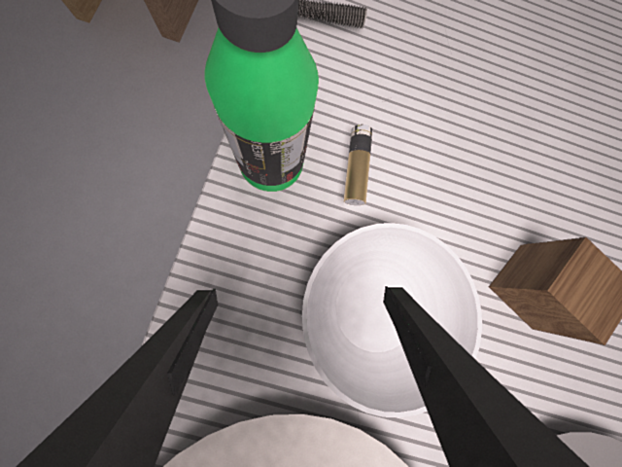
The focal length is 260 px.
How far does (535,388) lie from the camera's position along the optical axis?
0.706 ft

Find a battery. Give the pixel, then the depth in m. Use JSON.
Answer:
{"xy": [358, 165], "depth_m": 0.209}

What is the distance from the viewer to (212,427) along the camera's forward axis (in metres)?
0.185

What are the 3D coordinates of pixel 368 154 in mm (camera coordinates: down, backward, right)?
(-65, -213, 47)

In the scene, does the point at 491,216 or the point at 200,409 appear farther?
the point at 491,216

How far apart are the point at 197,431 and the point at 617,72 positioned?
20.48 inches

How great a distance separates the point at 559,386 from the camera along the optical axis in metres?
0.218

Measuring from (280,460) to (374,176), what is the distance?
225 millimetres

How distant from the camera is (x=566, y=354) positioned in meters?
0.223

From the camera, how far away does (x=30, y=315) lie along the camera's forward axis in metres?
0.983

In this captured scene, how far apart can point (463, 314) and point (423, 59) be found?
236mm

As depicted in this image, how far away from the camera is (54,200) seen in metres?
1.054

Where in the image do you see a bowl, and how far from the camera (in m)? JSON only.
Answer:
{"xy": [362, 323], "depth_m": 0.204}

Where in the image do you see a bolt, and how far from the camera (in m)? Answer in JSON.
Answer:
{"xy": [333, 13], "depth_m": 0.228}

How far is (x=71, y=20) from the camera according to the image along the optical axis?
117.7 cm

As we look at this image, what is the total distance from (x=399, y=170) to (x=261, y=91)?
0.521 feet

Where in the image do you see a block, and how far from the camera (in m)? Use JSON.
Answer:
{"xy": [563, 289], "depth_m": 0.175}

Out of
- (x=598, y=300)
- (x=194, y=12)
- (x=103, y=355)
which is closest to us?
(x=598, y=300)

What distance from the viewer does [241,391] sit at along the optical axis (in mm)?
191

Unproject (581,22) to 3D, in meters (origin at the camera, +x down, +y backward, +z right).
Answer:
(-0.228, -0.282, 0.294)

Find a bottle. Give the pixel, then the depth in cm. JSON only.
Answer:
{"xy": [262, 89], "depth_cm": 10.8}

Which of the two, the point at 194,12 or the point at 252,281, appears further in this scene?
the point at 194,12
